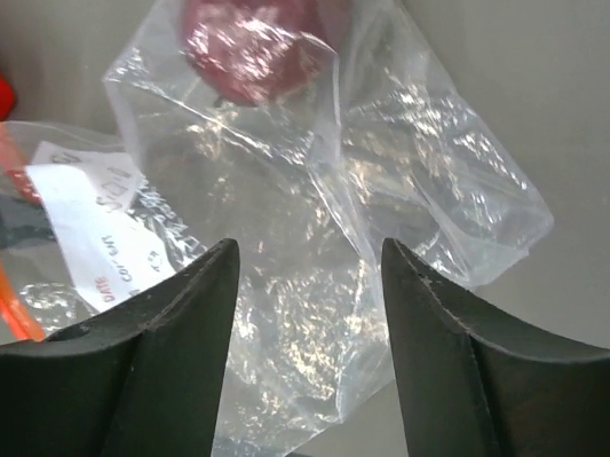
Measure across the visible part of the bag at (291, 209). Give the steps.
Physical size: about 25.1 cm
Edge pixels: (148, 13), (388, 341)
Size in pixels = sqrt((388 - 148)^2 + (341 - 13)^2) = 406 px
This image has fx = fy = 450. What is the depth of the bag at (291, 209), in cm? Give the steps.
Depth = focal length * physical size / size in pixels = 450 * 25.1 / 406 = 27.8 cm
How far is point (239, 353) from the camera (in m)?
0.276
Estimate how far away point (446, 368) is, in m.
0.077
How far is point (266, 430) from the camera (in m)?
0.273
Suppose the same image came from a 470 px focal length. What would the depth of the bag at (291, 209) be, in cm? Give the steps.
Depth = focal length * physical size / size in pixels = 470 * 25.1 / 406 = 29.1 cm
